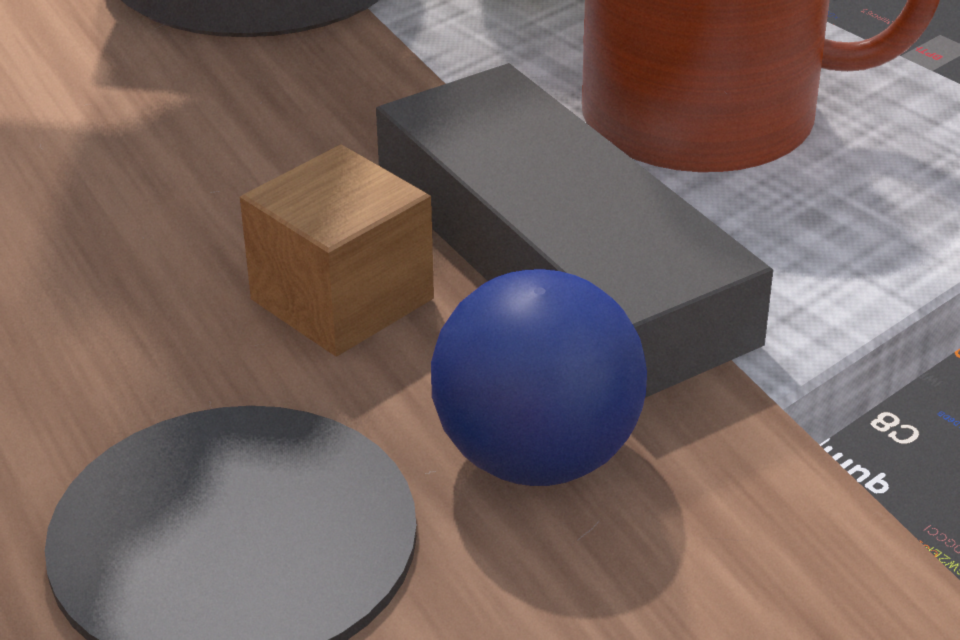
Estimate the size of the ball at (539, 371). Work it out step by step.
Actual span: about 5.5 cm
Endpoints: (539, 270), (539, 485)
Span in the image = 485 - 270 = 215 px
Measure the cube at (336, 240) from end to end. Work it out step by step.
Actual span: about 5.4 cm
Endpoints: (298, 166), (382, 328)
Span in the image = sqrt((382 - 298)^2 + (328 - 166)^2) = 182 px
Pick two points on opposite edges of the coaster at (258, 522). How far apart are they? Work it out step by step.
Actual span: about 9.5 cm
Endpoints: (50, 522), (415, 522)
Span in the image = 415 - 50 = 365 px
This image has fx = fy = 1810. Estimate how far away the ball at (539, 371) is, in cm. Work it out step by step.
Depth = focal length * actual span / span in the image = 1810 * 5.5 / 215 = 46.3 cm
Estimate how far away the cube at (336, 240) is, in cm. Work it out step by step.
Depth = focal length * actual span / span in the image = 1810 * 5.4 / 182 = 53.7 cm
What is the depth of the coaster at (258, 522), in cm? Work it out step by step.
Depth = focal length * actual span / span in the image = 1810 * 9.5 / 365 = 47.1 cm
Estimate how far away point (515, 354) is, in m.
0.45
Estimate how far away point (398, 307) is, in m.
0.54
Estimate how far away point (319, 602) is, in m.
0.45
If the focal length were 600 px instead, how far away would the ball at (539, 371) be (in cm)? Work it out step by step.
Depth = focal length * actual span / span in the image = 600 * 5.5 / 215 = 15.3 cm
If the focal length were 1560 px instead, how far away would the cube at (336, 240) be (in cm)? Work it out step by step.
Depth = focal length * actual span / span in the image = 1560 * 5.4 / 182 = 46.3 cm
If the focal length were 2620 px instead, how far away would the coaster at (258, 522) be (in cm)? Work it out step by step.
Depth = focal length * actual span / span in the image = 2620 * 9.5 / 365 = 68.2 cm
